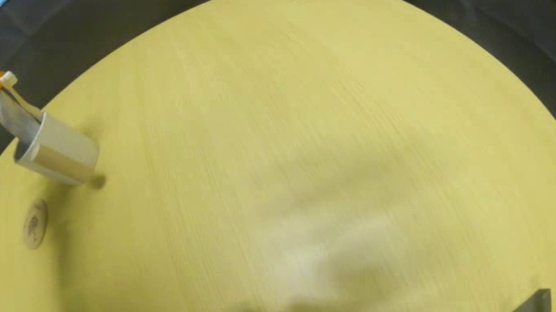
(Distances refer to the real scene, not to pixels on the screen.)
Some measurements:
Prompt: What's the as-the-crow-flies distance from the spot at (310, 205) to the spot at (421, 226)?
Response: About 3.5 inches.

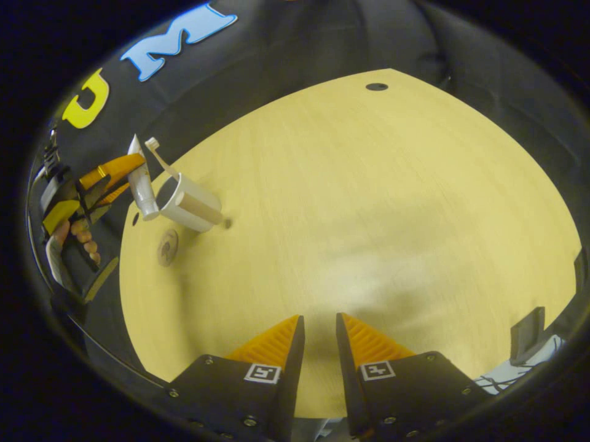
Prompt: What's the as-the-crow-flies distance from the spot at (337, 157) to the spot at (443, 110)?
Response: About 9.7 inches.

